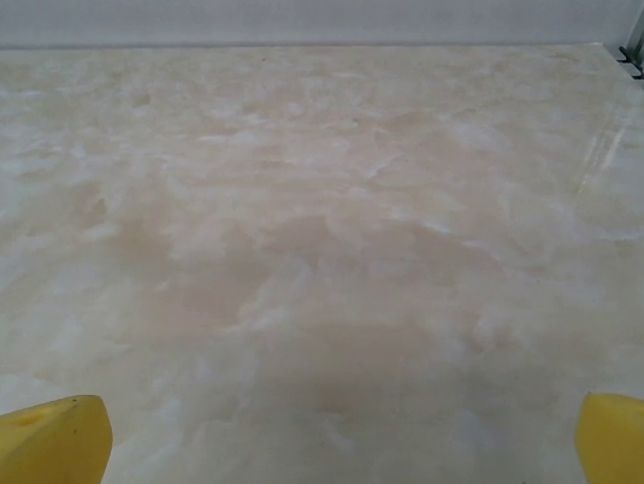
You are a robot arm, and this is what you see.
Operator: distance camera the spot at (58,74)
Answer in a sentence.
Robot: The camera sees the spot at (58,74) at a depth of 0.371 meters.
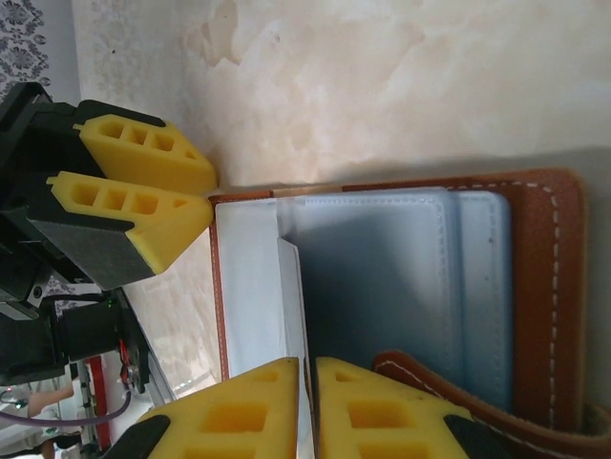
Operator: distance camera the spot at (500,118)
Answer in a sentence.
Robot: The camera sees the spot at (500,118) at a depth of 0.075 meters.
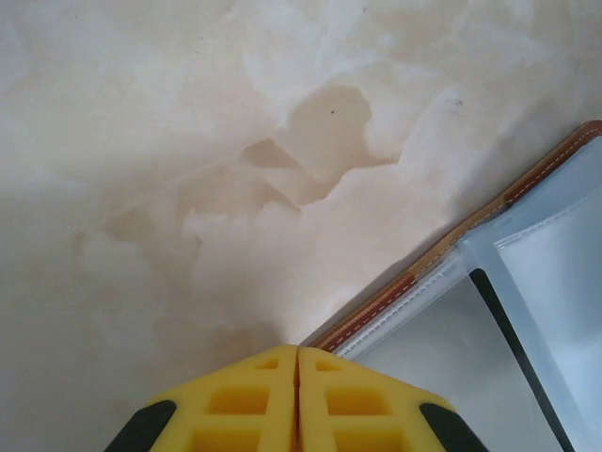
Operator: distance camera the spot at (189,187)
Answer in a sentence.
Robot: The camera sees the spot at (189,187) at a depth of 0.089 meters.
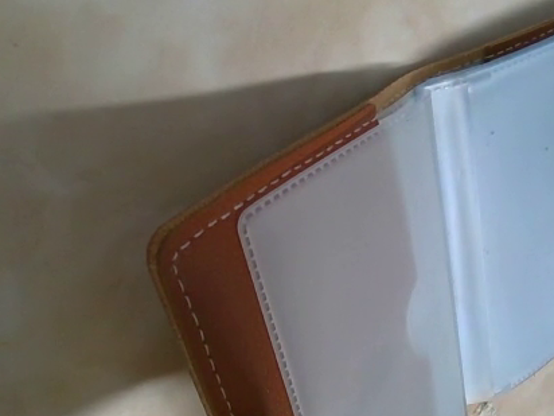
Operator: distance camera the spot at (81,407)
Answer in a sentence.
Robot: The camera sees the spot at (81,407) at a depth of 0.097 meters.
